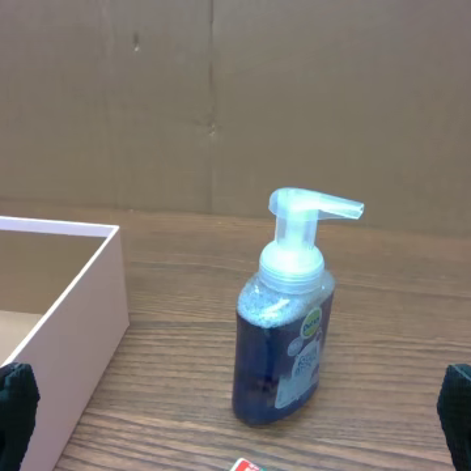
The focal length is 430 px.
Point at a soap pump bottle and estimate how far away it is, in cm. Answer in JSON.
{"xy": [284, 321], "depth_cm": 26.3}
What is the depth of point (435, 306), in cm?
44.5
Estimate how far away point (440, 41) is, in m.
0.508
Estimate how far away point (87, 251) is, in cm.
37.1
